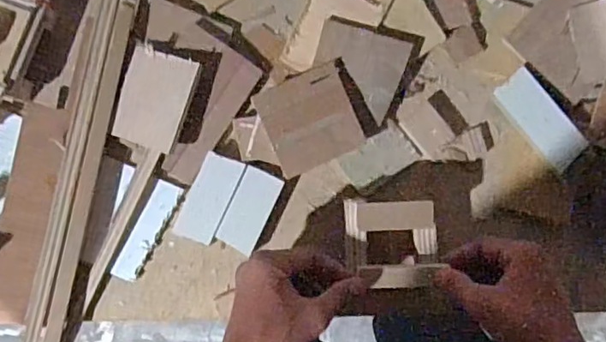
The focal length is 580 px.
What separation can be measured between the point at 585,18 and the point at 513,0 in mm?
67

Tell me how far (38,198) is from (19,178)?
0.96 inches

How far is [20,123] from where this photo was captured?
1.768 ft

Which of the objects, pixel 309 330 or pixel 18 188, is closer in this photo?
pixel 309 330

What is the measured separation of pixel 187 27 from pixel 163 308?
268 millimetres

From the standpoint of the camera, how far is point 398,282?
501mm

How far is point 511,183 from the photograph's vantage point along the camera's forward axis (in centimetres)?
54.9

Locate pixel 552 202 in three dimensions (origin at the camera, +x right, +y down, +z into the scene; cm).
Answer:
(23.2, 2.9, 53.4)

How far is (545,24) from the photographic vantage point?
0.534 metres

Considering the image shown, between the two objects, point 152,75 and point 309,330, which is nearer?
point 309,330

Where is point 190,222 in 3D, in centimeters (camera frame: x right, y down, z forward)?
(-10.5, 4.8, 54.0)

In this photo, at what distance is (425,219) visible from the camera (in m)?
0.505

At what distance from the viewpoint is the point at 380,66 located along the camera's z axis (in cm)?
53.6

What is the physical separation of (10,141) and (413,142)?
37.8 cm

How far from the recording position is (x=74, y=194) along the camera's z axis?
1.772 ft

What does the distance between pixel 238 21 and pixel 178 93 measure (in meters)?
0.094

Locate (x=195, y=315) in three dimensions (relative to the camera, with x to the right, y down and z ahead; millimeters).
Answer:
(-104, 140, 558)

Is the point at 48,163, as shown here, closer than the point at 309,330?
No

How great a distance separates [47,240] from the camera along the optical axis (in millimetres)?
536

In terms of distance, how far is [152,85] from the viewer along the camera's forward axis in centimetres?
53.3

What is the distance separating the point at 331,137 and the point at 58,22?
0.907 feet
